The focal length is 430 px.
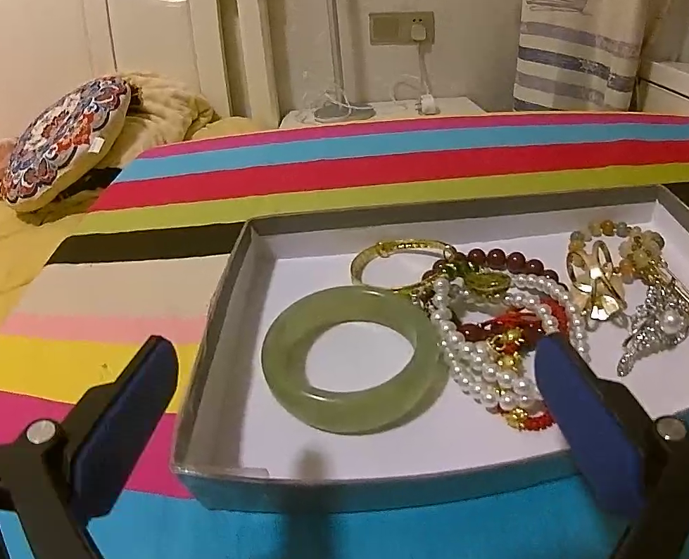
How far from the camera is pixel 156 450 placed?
0.170m

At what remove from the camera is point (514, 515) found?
0.442ft

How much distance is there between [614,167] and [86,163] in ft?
2.794

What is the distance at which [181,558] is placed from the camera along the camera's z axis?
0.427 ft

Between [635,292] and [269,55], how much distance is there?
1.047 m

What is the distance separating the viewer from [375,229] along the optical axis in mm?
265

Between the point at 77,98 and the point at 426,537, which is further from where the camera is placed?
the point at 77,98

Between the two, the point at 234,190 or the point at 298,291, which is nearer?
the point at 298,291

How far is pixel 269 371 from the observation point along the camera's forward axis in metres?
0.183

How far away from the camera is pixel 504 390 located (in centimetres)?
16.6

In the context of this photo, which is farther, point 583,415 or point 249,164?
point 249,164

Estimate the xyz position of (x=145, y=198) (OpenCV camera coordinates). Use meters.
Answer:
(-0.192, -0.073, 0.381)

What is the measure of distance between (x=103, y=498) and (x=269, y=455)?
10.0 centimetres

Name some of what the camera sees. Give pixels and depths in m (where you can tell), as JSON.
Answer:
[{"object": "shallow grey tray", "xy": [211, 472], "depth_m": 0.127}, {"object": "patterned cushion", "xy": [67, 138], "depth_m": 0.685}, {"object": "gold bangle", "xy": [401, 254]}, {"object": "green jade bangle", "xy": [352, 360]}]

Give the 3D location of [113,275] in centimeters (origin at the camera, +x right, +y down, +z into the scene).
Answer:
(-16.5, 0.2, 28.1)

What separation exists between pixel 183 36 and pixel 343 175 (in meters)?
0.890

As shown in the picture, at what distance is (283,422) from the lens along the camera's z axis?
179 mm

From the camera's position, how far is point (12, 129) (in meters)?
1.066
